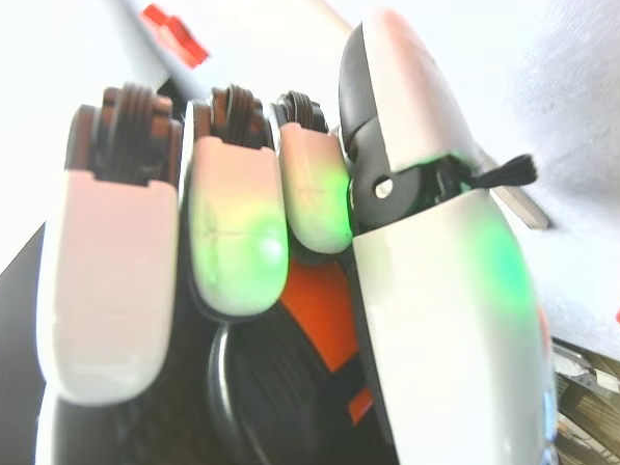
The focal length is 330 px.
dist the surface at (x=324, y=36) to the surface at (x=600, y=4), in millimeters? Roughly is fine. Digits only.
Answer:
129
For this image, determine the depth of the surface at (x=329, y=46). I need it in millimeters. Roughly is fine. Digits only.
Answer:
186
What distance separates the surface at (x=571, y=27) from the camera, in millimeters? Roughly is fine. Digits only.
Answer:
94
